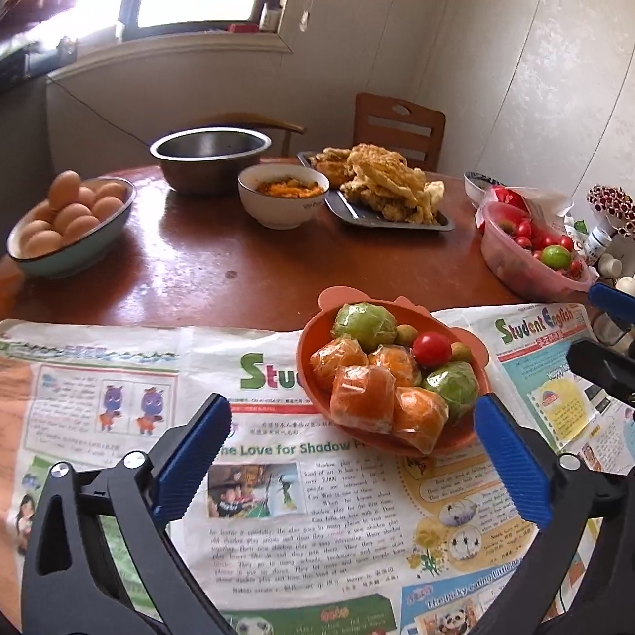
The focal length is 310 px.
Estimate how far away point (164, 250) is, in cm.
29.2
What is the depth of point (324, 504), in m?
0.17
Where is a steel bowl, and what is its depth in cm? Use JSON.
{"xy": [204, 161], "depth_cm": 31.8}
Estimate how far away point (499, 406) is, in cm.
9.8
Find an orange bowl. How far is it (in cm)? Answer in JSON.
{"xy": [456, 435], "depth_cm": 20.0}
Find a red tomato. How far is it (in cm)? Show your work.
Location: (431, 348)
Opposite edges: (427, 332), (436, 367)
Span in the image = sqrt((436 - 427)^2 + (367 - 332)^2) = 36 px
Physical span: about 2.7 cm
Depth = focal length * physical span / span in the image = 310 * 2.7 / 36 = 23.2 cm
